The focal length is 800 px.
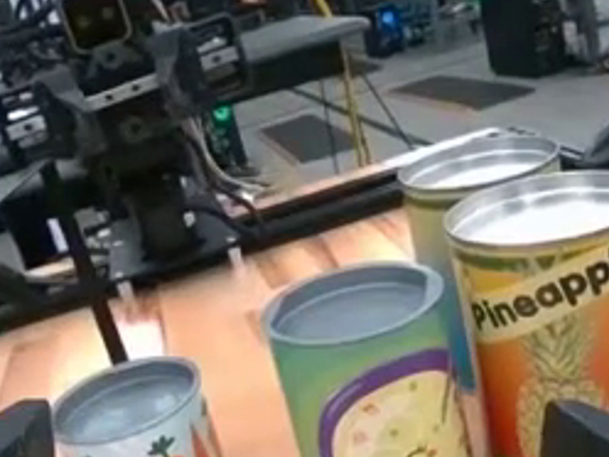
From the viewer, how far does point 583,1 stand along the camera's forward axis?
5.175m

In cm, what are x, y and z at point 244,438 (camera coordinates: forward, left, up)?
(37.5, 2.9, -10.1)

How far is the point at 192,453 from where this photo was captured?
29.5 cm

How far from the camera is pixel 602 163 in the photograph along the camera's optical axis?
2.325 feet

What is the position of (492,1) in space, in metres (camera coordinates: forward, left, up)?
(5.499, -1.228, 1.493)

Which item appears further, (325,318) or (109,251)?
(109,251)

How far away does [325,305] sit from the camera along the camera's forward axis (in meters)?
0.300

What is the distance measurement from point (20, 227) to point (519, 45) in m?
4.815

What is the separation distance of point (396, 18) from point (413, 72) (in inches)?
16.80

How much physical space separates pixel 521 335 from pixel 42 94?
1.314 feet

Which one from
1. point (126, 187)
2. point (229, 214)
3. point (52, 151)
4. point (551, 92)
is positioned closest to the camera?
point (52, 151)

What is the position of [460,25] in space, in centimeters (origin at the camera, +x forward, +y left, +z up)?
(624.5, -116.0, 151.9)

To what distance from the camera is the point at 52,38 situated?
581 millimetres

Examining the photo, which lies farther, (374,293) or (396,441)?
(374,293)

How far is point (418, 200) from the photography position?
1.129 feet

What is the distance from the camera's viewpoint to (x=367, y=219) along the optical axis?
787mm

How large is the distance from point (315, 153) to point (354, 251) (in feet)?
11.734

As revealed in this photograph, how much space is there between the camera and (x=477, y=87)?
542.5 centimetres

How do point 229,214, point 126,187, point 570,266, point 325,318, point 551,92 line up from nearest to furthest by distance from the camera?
point 570,266
point 325,318
point 126,187
point 229,214
point 551,92

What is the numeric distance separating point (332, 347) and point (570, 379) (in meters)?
0.079

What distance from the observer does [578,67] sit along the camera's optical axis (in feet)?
17.113

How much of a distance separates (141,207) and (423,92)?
5060 mm

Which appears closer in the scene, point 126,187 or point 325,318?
point 325,318
